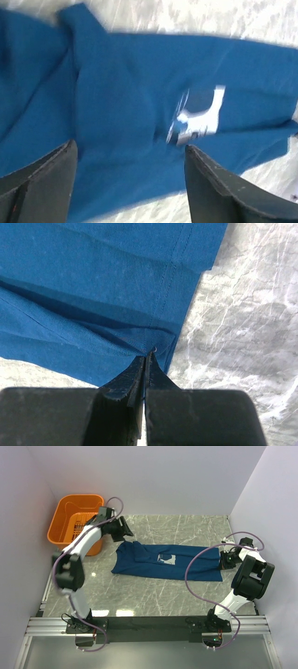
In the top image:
Measured from the camera, the closer of the point at <70, 21> and the t-shirt near <122, 86> is the point at <70, 21>.
Looking at the point at <101, 113> and the point at <213, 140>, what sits nearer the lens is the point at <101, 113>.
The distance from the camera to the point at <73, 93> is twenty-six centimetres.
From the look of it, the point at <222, 170> is eleven centimetres from the camera.
The distance between the lens and the point at <26, 106> is twenty-four centimetres.
